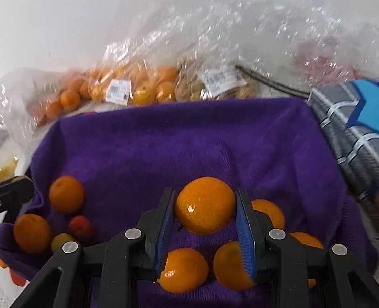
So how far away from us is the orange seen at (205, 204) in this picture?
Answer: Close to 10.3 cm.
What's the camera depth reading for the oranges seen at (184, 269)?
Answer: 12.0 cm.
Need depth of the surface at (114, 177) from the camera.
Answer: Its depth is about 21.6 cm.
